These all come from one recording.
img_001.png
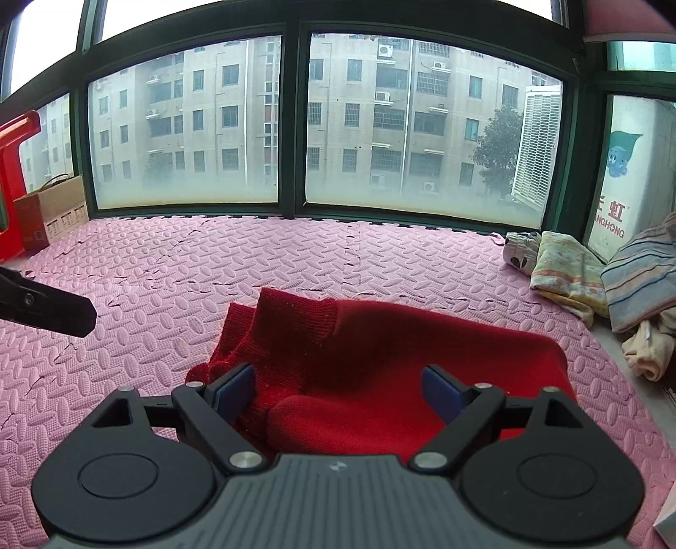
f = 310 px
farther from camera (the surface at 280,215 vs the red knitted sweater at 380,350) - The surface at 280,215.
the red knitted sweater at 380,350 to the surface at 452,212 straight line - 559 millimetres.
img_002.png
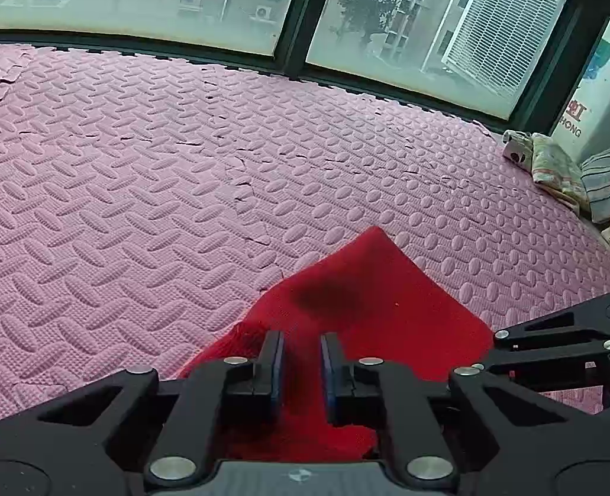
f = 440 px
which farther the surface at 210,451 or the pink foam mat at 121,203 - The pink foam mat at 121,203.
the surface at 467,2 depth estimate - 751 millimetres.
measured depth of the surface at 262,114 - 563 millimetres.
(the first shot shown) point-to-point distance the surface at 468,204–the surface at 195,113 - 641 millimetres.
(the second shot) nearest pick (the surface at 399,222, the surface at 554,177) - The surface at 399,222.
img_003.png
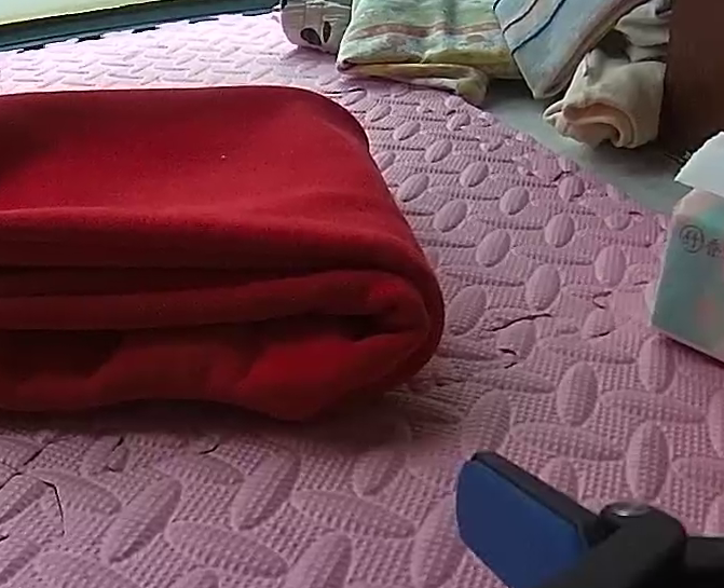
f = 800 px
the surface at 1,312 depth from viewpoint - 240 millimetres.
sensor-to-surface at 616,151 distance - 468 millimetres.
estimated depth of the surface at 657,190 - 419 millimetres.
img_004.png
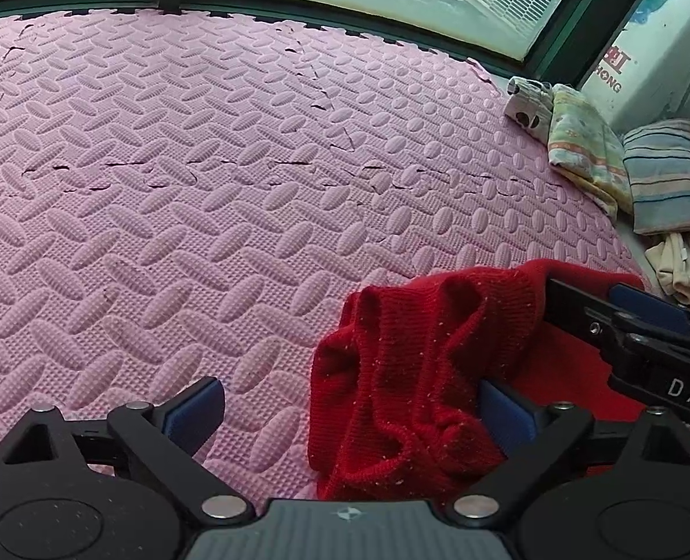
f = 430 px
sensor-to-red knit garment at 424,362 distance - 136 millimetres.
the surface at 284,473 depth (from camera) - 170 millimetres.
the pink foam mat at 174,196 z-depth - 240 millimetres.
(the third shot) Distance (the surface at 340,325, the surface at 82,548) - 102 millimetres.
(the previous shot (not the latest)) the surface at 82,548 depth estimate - 206 millimetres.
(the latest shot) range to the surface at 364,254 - 261 millimetres.
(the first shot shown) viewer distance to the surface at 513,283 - 407 millimetres.
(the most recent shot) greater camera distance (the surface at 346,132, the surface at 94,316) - The surface at 346,132.
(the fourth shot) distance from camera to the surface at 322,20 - 490 millimetres.
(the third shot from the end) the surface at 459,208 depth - 531 millimetres.
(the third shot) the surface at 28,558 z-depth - 202 millimetres.
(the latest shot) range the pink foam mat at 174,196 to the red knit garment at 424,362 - 181 millimetres.
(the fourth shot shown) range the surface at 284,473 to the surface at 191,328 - 80 millimetres.
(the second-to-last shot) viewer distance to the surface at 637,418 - 256 millimetres.
